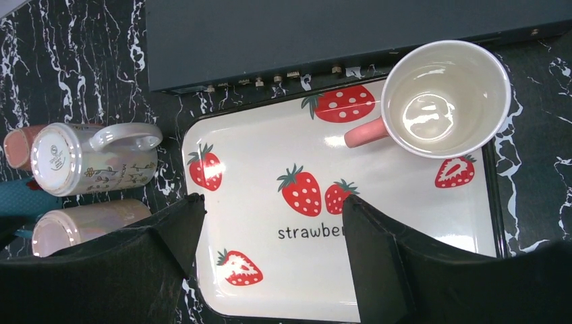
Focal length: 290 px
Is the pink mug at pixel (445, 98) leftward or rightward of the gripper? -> right
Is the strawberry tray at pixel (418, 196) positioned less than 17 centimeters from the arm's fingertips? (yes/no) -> no
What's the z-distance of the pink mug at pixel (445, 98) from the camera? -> 28.6 centimeters
